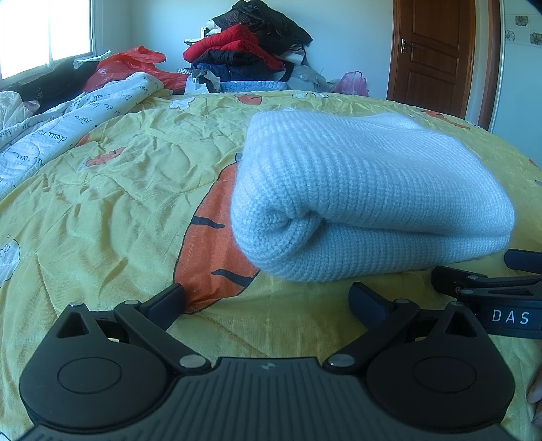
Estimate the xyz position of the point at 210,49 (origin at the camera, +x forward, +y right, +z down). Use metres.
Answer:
(1.392, -0.391, -1.180)

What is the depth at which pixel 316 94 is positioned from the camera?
0.65 meters

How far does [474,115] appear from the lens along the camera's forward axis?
1718 millimetres

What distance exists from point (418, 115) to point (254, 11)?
1567 millimetres

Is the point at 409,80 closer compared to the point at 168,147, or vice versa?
the point at 168,147

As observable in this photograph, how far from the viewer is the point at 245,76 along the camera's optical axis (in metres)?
1.41

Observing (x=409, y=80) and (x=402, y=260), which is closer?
(x=402, y=260)

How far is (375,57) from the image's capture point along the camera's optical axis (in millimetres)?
1767

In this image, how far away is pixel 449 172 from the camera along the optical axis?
139mm

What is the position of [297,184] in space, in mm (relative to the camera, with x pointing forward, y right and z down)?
(115, 13, -18)

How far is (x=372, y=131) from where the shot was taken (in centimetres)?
19.8

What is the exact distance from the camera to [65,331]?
64 millimetres

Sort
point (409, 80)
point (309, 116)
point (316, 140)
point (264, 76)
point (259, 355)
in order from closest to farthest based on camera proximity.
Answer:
point (259, 355) → point (316, 140) → point (309, 116) → point (264, 76) → point (409, 80)

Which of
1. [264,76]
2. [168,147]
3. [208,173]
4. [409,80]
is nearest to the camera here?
[208,173]

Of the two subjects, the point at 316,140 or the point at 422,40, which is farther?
the point at 422,40

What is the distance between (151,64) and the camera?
0.75 meters

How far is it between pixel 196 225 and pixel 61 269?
0.12 m

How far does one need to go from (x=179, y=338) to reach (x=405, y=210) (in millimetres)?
139

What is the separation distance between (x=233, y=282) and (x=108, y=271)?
0.301 feet

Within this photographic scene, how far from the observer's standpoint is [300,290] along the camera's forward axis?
0.15 meters

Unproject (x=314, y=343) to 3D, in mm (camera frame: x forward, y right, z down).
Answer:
(121, 24, 61)

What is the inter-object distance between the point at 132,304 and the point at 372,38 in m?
2.50

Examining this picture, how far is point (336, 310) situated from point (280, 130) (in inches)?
4.66
